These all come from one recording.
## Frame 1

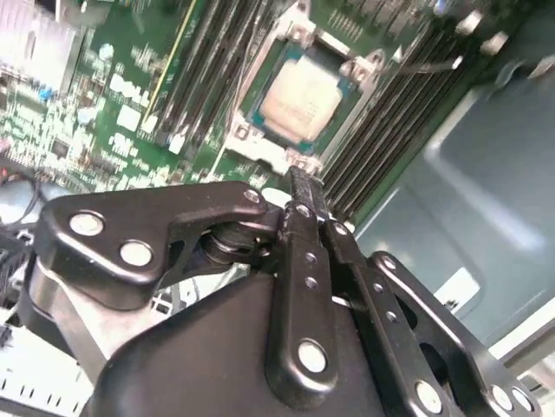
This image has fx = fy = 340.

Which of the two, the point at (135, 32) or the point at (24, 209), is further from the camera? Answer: The point at (24, 209).
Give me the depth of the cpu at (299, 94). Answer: Approx. 0.22 metres.
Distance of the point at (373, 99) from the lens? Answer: Approx. 0.23 metres.
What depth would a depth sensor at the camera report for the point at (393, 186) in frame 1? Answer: Approx. 0.26 metres.
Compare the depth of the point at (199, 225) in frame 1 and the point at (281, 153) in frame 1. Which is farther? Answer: The point at (281, 153) in frame 1.
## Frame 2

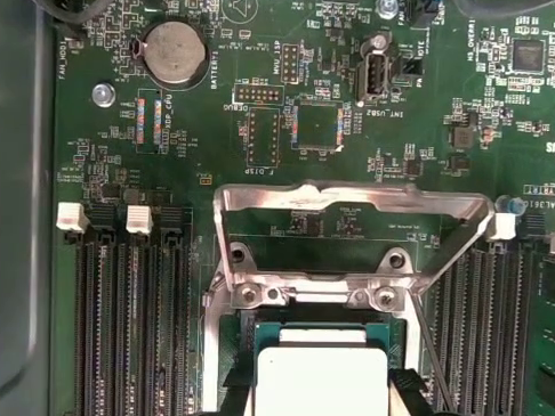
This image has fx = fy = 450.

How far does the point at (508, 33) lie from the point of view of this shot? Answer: Approx. 0.16 metres.
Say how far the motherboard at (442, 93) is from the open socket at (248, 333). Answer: Approx. 0.11 metres.
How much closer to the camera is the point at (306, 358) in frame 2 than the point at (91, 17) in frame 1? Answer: 0.03 metres.
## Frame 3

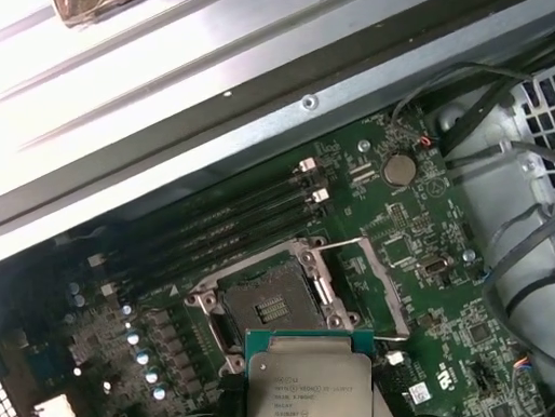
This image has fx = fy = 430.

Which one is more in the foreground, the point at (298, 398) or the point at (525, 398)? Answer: The point at (298, 398).
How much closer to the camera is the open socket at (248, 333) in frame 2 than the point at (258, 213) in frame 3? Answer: 0.13 metres.
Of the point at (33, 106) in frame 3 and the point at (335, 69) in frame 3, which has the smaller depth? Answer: The point at (335, 69) in frame 3.
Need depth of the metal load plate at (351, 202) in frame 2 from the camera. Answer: Approx. 0.16 metres.
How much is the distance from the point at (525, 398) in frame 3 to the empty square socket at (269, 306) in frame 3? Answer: Approx. 0.19 metres.
